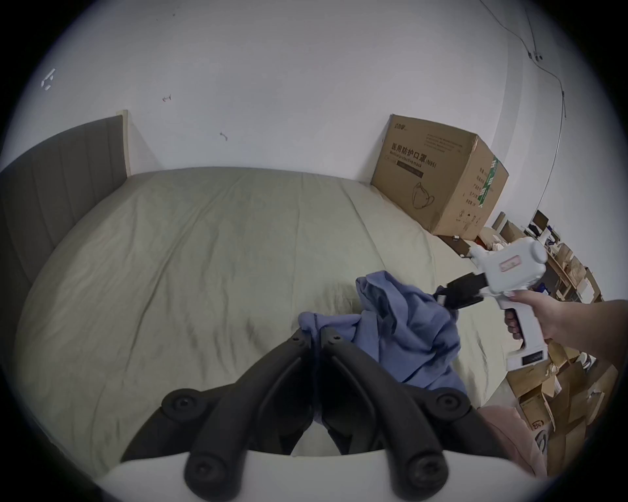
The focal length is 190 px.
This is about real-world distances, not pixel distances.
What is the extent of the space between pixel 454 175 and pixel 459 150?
0.12 metres

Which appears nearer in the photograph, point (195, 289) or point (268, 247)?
point (195, 289)

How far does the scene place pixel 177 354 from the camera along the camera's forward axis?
7.24 inches

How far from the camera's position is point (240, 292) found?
296mm

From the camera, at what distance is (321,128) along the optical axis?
0.87 m

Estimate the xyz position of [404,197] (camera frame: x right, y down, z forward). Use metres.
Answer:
(0.480, -0.289, 0.888)

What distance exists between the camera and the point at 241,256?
1.198 ft

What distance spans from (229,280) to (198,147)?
2.801 ft

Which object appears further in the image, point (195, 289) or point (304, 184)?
point (304, 184)

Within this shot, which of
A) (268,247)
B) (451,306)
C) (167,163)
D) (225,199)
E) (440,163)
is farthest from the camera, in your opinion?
(167,163)

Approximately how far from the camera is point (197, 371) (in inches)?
6.98

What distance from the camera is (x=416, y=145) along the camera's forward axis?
0.77 m

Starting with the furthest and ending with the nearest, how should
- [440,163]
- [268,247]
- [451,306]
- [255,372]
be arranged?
[440,163] > [268,247] > [451,306] > [255,372]

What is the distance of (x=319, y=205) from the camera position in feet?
2.12

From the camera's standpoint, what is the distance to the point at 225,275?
0.32 metres

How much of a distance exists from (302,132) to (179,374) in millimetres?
1059

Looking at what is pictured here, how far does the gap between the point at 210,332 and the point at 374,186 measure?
115.4 cm

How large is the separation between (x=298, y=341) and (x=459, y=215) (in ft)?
3.14

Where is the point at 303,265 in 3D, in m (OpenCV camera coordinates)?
(-0.022, 0.029, 0.385)

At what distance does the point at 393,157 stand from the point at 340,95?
46.8cm

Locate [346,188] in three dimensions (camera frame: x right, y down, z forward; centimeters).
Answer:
(16.4, -32.0, 90.0)

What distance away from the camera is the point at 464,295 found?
9.92 inches

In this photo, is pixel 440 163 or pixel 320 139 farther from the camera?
pixel 320 139
